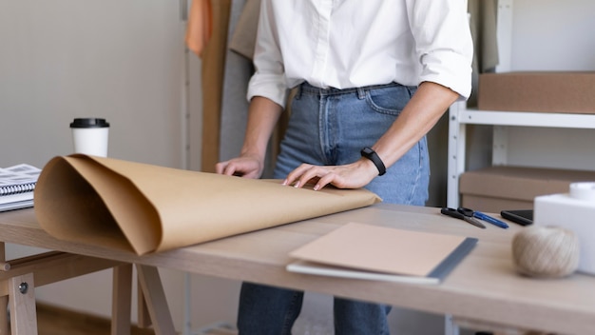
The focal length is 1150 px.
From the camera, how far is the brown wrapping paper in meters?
2.12
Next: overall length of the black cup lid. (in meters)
0.09
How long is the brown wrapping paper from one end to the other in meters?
0.67
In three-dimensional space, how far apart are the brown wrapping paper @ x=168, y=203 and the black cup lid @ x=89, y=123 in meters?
0.61
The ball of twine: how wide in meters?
0.11
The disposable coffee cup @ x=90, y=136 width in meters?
0.10
